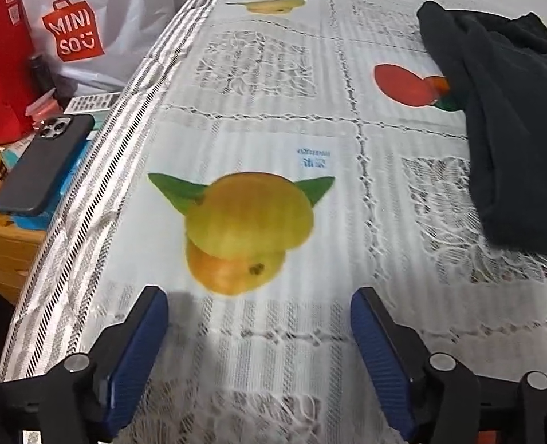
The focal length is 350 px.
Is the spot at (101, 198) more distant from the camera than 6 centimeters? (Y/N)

Y

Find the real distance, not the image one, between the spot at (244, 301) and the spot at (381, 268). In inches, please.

My estimate is 2.1 inches.

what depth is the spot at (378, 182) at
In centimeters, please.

15.8 centimeters from the camera.

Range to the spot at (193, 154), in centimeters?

That's 16.1 centimeters.

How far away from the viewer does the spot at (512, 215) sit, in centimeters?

Depth: 14.5 centimeters.

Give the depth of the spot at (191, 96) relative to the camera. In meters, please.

That's 0.189 meters.

